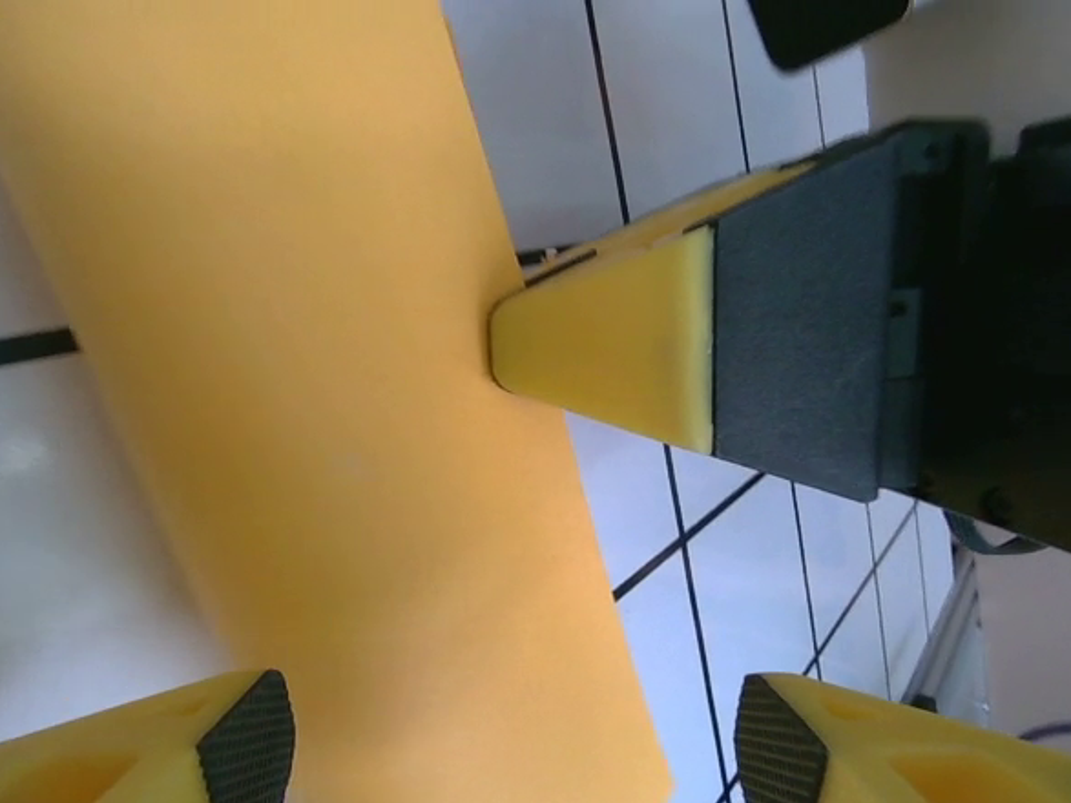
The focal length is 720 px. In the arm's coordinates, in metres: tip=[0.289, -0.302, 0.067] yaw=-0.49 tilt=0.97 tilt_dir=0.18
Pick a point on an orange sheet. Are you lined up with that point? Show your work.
Orange sheet: at (249, 183)
Spot straight below the gripper: (342, 662)
Offset right in the picture ≈ -0.022 m
Offset up in the picture ≈ 0.072 m
Picture right, in the arm's axes = (cos(yaw), sin(yaw)) = (cos(-0.49), sin(-0.49)) = (0.882, -0.471)
Picture up, in the arm's axes = (-sin(yaw), cos(yaw)) = (0.471, 0.882)
Move = offset right * picture right + offset up * picture up = -0.022 * (0.882, -0.471) + 0.072 * (0.471, 0.882) = (0.015, 0.074) m
Target = tip + move = (0.289, -0.302) + (0.015, 0.074) = (0.304, -0.228) m
Distance to move = sqrt(0.015^2 + 0.074^2) = 0.076 m
Lined up (within 0.02 m)? 0.076 >= 0.02, so no
